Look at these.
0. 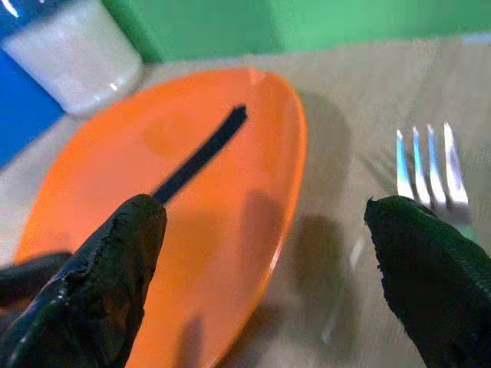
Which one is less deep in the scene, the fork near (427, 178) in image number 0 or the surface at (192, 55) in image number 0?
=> fork near (427, 178) in image number 0
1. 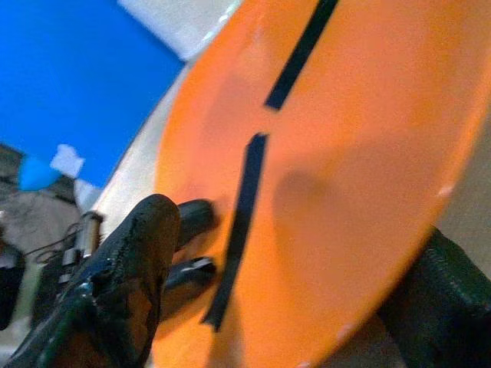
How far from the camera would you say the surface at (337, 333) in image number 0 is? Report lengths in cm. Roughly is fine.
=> 11
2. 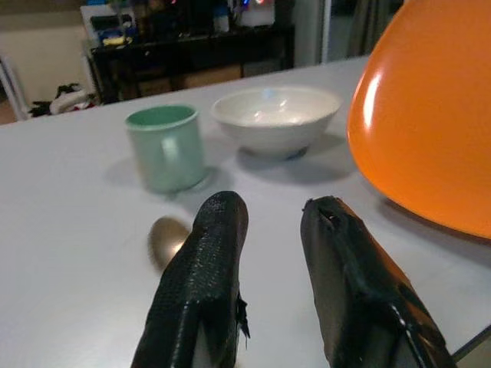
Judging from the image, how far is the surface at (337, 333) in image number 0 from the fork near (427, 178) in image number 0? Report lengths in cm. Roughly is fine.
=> 8
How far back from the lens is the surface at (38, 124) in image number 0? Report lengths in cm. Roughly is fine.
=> 39
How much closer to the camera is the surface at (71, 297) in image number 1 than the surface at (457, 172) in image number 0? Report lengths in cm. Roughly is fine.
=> 7
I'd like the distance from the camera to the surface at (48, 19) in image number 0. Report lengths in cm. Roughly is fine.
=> 29
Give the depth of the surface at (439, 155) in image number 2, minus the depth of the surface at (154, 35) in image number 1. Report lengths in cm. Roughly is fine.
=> -10
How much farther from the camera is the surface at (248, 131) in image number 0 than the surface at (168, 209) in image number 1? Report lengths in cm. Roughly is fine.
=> 11
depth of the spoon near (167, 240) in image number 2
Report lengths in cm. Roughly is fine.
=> 26
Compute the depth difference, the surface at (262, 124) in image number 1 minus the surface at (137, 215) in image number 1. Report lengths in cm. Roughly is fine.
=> 7
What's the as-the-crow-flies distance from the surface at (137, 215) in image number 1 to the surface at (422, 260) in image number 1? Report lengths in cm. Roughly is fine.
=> 7
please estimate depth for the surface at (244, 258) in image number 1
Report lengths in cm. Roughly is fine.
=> 12
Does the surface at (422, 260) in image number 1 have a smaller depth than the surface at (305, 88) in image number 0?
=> yes
